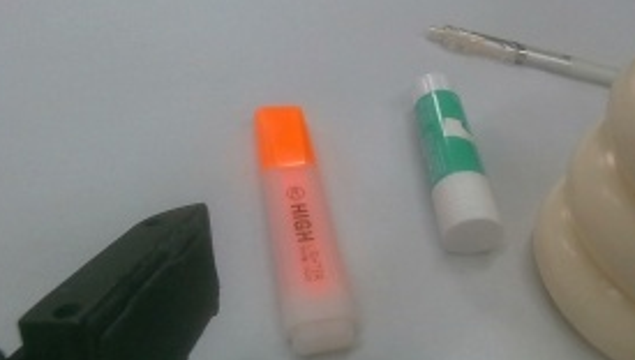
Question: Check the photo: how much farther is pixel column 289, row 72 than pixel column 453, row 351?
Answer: about 10.6 centimeters

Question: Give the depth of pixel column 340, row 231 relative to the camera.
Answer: about 21.2 centimeters

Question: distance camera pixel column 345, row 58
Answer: about 29.9 centimeters

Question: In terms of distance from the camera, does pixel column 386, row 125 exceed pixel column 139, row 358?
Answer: yes

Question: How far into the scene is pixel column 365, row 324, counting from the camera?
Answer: about 18.4 centimeters

